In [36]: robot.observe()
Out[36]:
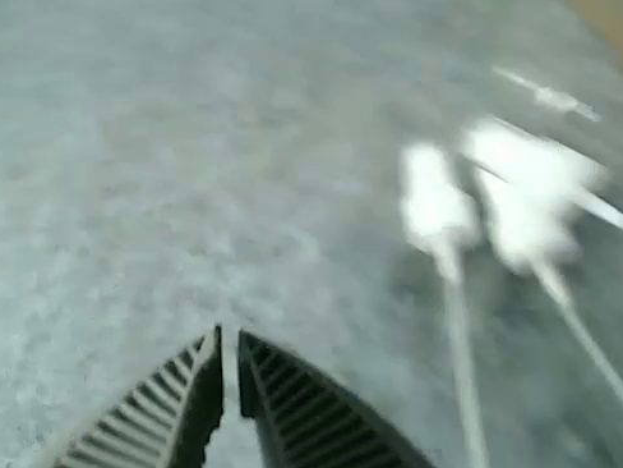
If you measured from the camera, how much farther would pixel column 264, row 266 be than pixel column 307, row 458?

Roughly 16 cm farther from the camera.

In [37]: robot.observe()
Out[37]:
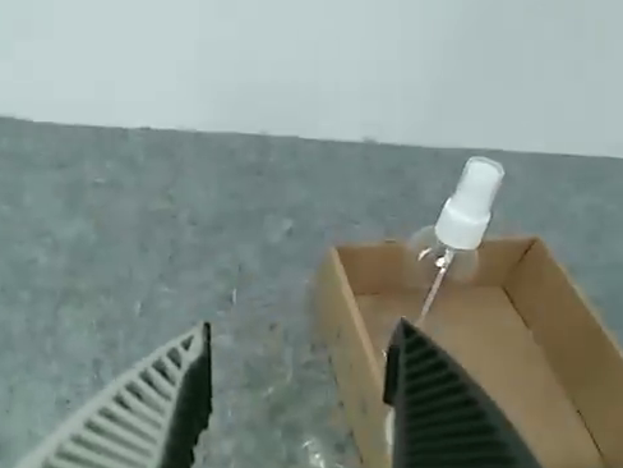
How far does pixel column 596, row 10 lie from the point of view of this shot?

Roughly 47 cm.

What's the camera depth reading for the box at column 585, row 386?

The camera is 35 cm from the box at column 585, row 386.

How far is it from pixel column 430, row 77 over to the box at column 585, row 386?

Looks like 27 cm.

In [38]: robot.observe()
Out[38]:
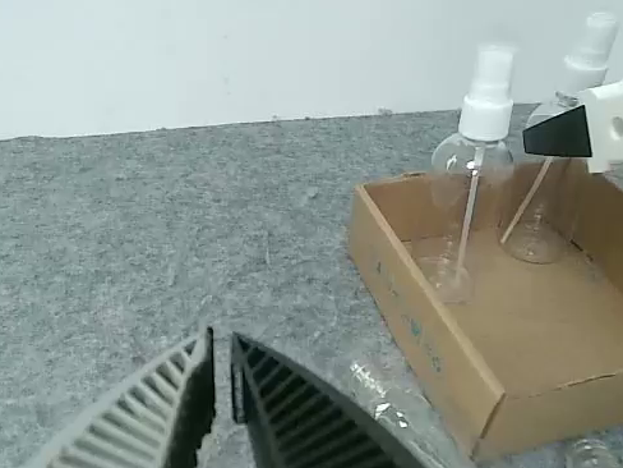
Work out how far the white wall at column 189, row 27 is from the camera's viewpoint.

Approximately 44 cm.

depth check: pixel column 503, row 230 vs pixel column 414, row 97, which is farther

I'd go with pixel column 414, row 97.

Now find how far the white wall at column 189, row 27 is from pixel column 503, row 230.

Somewhere around 28 cm.

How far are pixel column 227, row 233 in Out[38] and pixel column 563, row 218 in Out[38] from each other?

Roughly 22 cm.

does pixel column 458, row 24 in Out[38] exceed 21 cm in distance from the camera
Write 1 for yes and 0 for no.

1

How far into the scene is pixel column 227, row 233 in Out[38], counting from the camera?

I'd estimate 38 cm.

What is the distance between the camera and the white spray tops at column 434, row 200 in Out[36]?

Looks like 22 cm.

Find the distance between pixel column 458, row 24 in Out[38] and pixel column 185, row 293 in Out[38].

approx 32 cm

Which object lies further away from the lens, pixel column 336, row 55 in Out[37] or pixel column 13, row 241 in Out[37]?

Pixel column 336, row 55 in Out[37] lies farther out.

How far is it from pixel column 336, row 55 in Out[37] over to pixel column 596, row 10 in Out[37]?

Looks like 21 cm.

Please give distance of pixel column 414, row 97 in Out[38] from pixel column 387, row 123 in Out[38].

About 4 cm, straight-line.

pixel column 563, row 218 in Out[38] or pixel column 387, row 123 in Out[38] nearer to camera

Going with pixel column 563, row 218 in Out[38].

